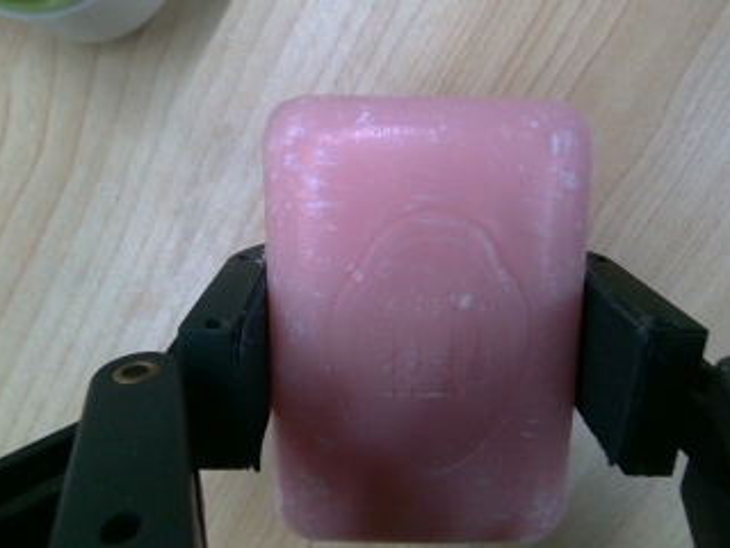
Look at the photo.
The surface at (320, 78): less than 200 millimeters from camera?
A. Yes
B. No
A.
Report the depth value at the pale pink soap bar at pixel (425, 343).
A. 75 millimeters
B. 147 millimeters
A.
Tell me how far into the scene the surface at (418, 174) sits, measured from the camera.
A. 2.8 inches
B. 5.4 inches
A.
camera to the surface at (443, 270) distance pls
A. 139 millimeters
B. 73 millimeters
B.
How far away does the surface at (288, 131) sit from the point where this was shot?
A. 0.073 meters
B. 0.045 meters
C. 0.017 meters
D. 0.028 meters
A.
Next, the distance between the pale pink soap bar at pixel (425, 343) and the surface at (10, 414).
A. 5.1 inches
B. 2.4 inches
A.
